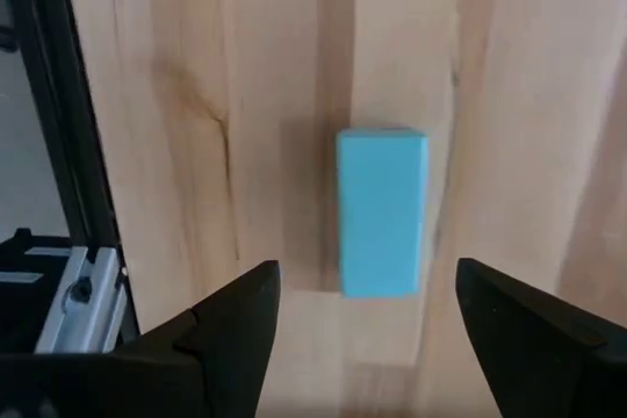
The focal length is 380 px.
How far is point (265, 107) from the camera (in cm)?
13.8
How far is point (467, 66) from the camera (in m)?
0.13
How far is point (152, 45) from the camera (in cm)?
13.2
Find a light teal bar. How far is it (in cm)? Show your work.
Position in the image: (382, 211)
Endpoints: (382, 128), (382, 297)
Size in the image = 297 - 128 = 169 px
True size: about 6.4 cm
Distance from the camera = focal length * true size / size in the image = 380 * 6.4 / 169 = 14.4 cm
